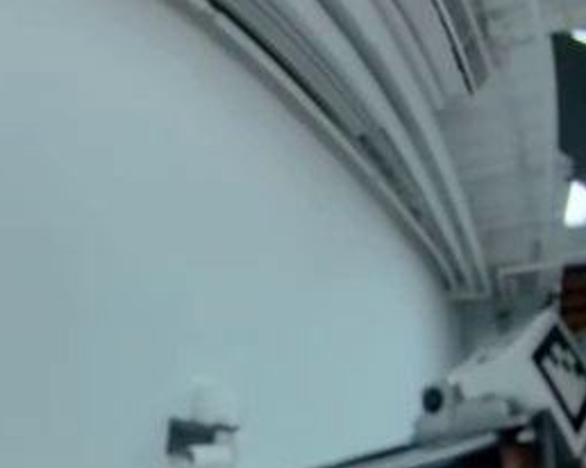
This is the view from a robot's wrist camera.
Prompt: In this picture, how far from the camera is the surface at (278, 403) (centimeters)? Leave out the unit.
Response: 105

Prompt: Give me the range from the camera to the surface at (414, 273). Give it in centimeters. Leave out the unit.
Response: 285

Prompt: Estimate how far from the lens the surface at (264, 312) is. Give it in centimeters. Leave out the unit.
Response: 110

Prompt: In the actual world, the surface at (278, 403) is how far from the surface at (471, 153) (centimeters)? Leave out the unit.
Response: 233

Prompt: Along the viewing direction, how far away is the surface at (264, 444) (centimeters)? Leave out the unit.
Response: 95

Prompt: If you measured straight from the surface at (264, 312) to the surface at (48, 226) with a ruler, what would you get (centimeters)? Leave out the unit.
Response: 71

